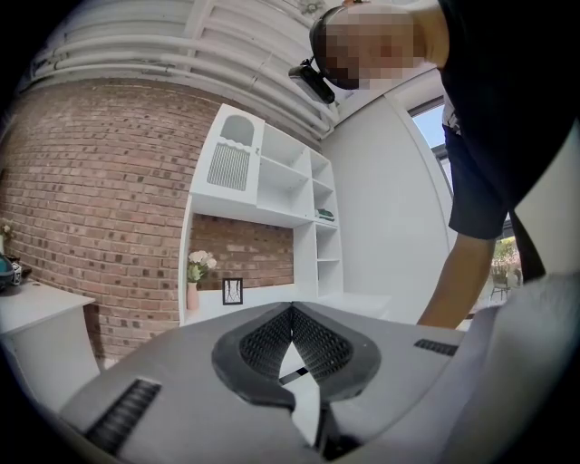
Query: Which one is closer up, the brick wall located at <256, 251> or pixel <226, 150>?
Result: Closer: pixel <226, 150>
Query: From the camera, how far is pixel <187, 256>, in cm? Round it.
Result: Its depth is about 61 centimetres.
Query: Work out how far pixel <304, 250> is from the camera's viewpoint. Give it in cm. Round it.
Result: That's 99 centimetres.
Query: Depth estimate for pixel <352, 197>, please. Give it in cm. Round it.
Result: I'd estimate 139 centimetres.
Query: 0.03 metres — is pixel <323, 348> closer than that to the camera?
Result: no
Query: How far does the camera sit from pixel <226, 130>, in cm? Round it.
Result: 67 centimetres.
